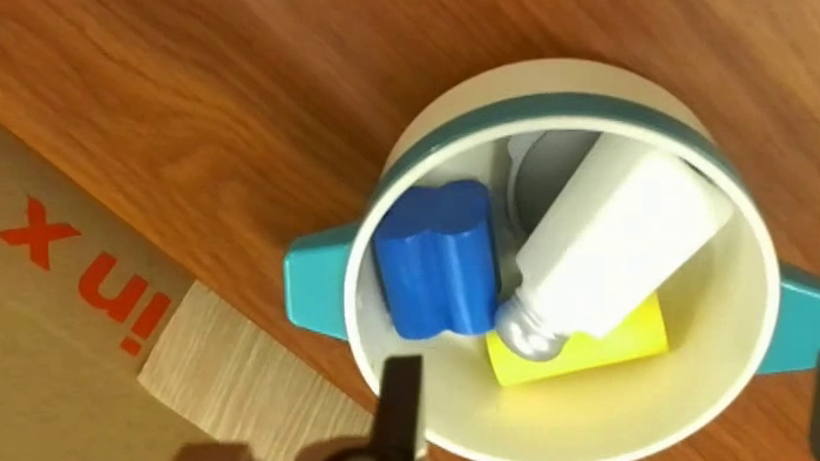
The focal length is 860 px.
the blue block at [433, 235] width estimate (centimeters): 3.7
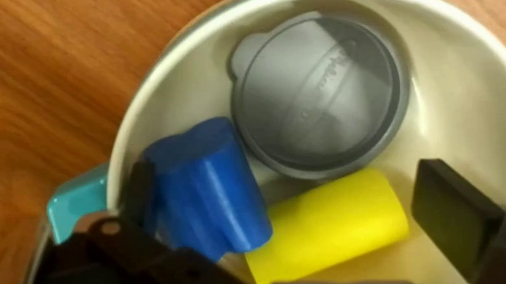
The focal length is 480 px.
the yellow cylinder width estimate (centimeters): 2.7
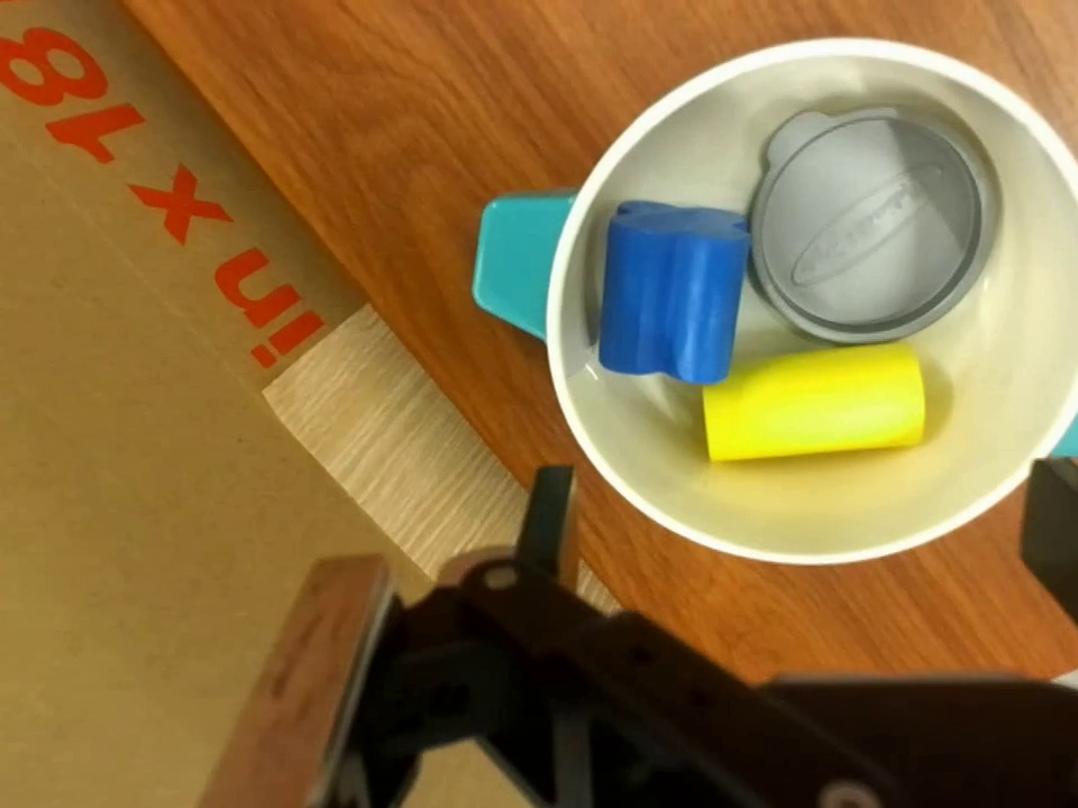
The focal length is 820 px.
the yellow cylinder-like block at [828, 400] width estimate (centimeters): 2.9
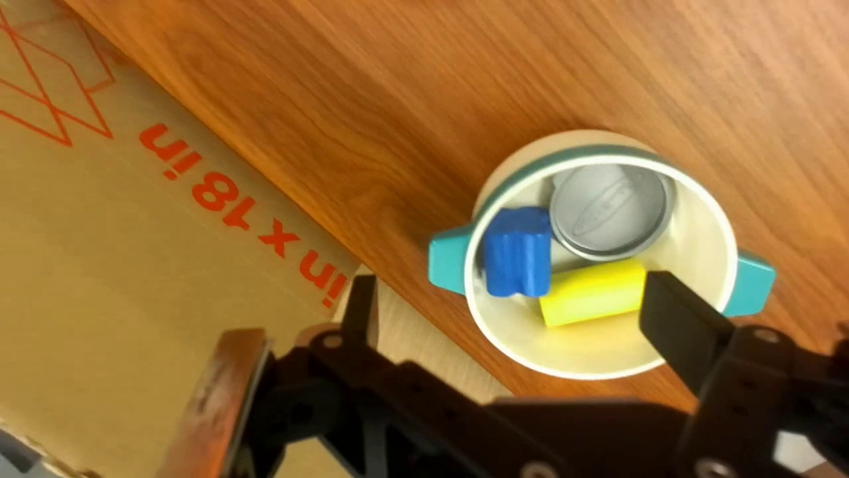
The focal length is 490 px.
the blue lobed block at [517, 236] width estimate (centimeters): 3.5
